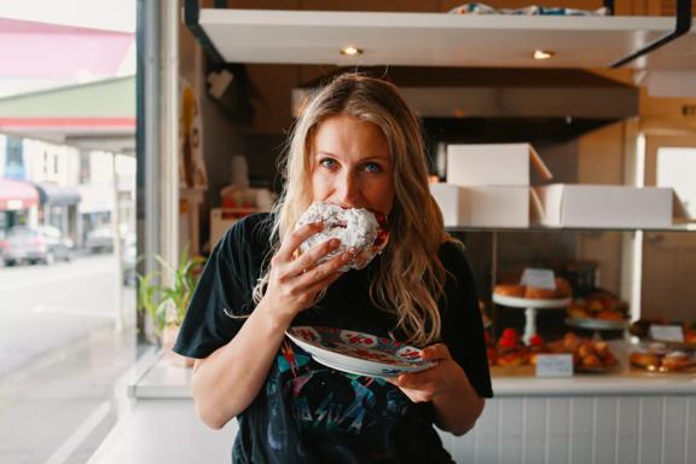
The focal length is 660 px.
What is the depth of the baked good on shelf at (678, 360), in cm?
217.2
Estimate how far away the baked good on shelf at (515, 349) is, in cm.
221.5
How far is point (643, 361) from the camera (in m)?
2.199
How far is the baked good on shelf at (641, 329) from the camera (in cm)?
244.3
